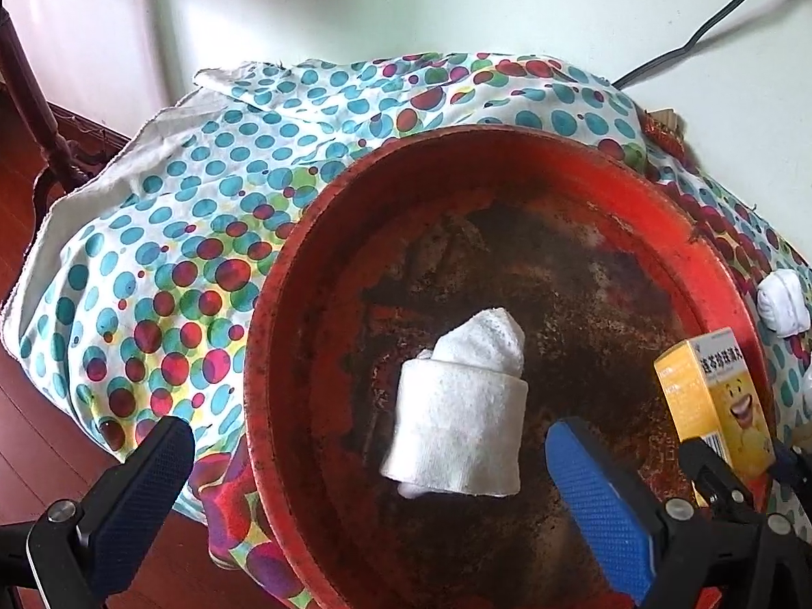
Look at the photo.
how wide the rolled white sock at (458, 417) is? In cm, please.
roughly 5.2 cm
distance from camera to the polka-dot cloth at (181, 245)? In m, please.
roughly 0.335 m
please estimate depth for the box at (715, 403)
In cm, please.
roughly 17.5 cm
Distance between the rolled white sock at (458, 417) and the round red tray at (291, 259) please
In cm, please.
roughly 9.6 cm
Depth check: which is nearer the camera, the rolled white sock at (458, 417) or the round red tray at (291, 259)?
the rolled white sock
